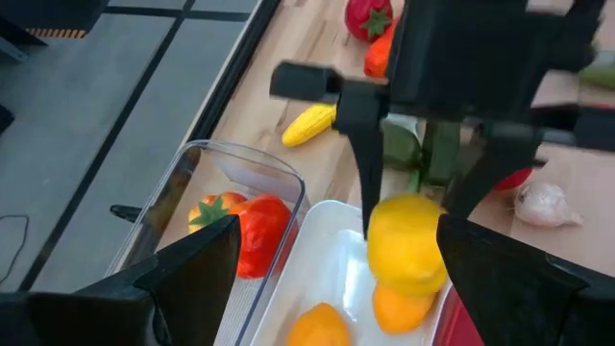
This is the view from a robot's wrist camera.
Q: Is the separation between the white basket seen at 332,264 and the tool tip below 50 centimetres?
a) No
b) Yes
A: b)
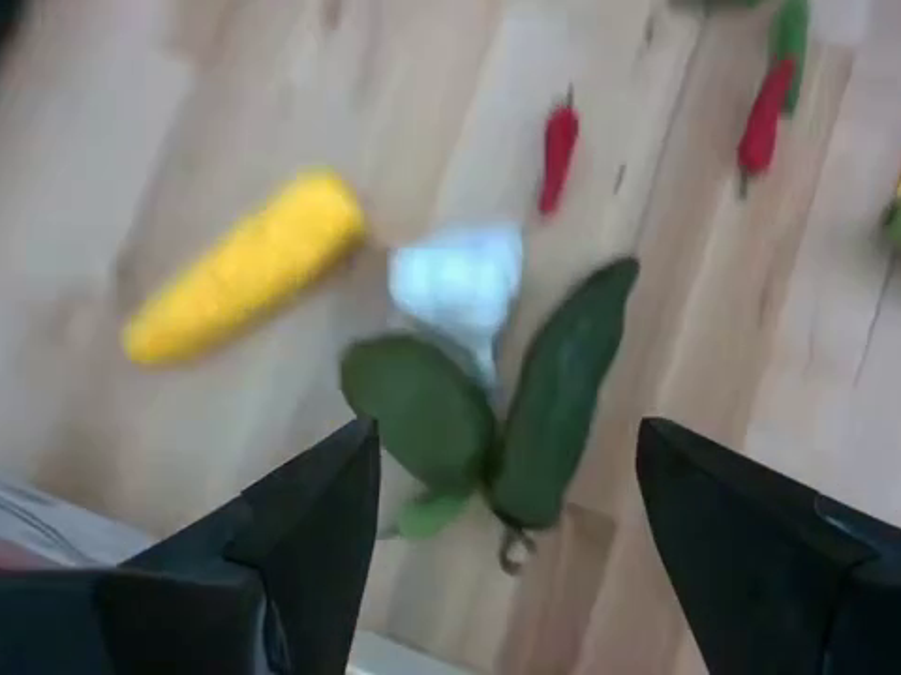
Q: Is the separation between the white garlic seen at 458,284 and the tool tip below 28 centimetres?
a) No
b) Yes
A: b)
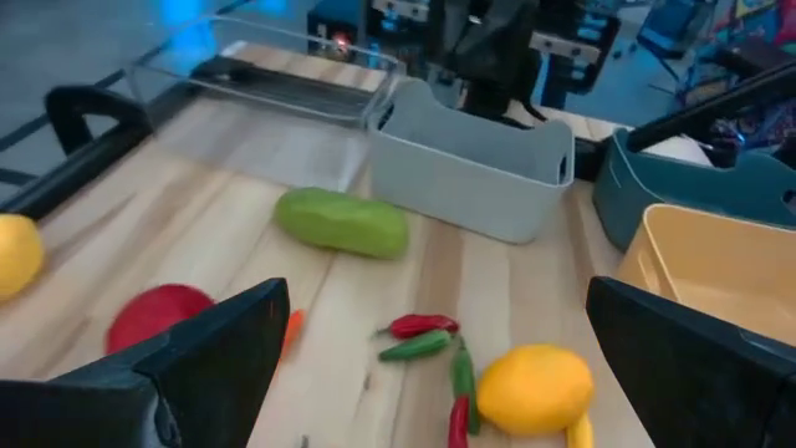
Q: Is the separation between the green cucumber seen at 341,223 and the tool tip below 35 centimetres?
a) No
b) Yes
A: b)
